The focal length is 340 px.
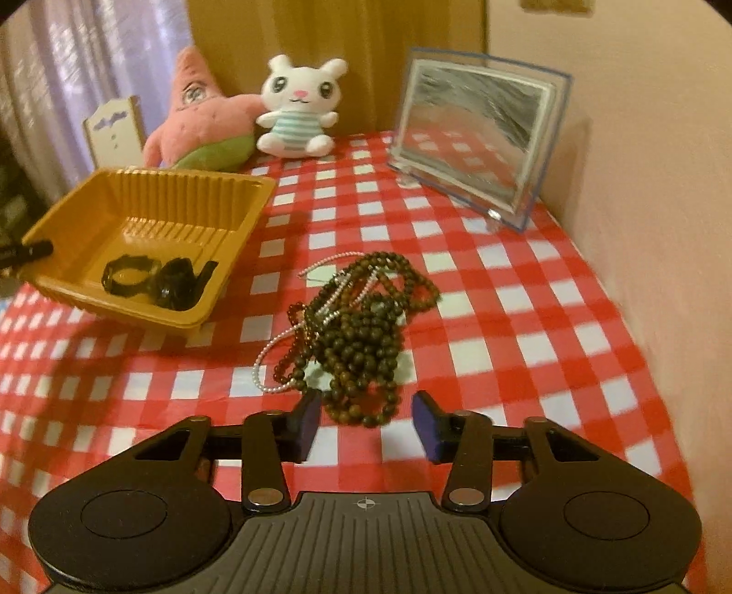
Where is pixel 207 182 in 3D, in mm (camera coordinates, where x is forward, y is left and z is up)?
(344, 178, 131)

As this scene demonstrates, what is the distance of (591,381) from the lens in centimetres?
20.3

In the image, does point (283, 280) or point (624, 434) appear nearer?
point (624, 434)

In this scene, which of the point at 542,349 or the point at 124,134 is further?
the point at 124,134

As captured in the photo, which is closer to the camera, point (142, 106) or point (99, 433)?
point (99, 433)

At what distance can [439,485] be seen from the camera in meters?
0.17

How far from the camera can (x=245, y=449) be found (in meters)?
0.07

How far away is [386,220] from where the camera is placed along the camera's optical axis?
1.191 ft

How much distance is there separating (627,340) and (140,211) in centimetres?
54.2

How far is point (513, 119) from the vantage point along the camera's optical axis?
282mm

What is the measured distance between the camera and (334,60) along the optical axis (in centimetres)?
46.2

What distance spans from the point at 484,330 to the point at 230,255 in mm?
207

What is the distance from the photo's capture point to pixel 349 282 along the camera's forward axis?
28.8 centimetres

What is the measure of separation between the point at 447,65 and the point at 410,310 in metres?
0.28

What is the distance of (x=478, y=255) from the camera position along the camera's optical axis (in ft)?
1.01

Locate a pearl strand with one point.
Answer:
(330,317)

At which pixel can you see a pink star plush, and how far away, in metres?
[201,123], 0.428 metres

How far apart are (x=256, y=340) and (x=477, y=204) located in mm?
261

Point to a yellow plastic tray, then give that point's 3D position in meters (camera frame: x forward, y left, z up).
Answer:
(137, 196), at (0.348, 0.284, 0.130)

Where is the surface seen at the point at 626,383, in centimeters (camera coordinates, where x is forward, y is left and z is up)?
(19.6, -19.5, -6.2)

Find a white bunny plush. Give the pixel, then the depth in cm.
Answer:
[298,109], 45.3 cm
